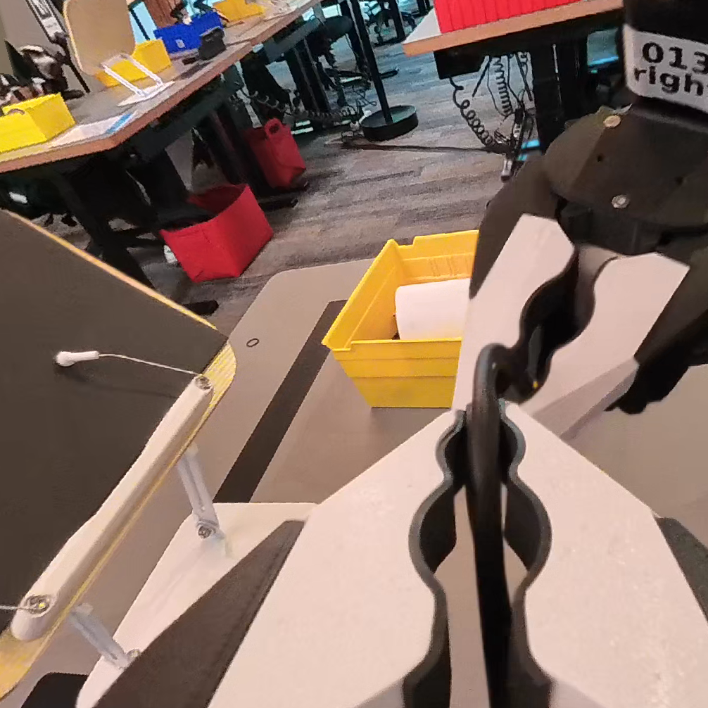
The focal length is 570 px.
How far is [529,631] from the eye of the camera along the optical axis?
0.215 ft

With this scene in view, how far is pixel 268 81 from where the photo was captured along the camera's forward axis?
166.87 inches

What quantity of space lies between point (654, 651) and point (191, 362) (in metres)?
0.477

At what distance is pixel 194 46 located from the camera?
3487mm

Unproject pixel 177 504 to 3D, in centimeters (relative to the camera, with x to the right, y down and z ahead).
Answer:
(-18.4, 17.7, 65.9)

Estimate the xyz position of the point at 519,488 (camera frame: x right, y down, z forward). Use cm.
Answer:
(3.0, 2.5, 9.5)

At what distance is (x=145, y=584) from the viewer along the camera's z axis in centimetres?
57.0

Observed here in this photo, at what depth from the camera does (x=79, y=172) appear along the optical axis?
2.685 meters

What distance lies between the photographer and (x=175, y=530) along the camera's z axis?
627 millimetres

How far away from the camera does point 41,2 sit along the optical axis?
3612 mm

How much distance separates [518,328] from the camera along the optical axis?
0.184 metres

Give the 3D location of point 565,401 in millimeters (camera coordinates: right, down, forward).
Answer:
(66, 16, 166)

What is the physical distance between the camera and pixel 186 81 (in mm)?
2749
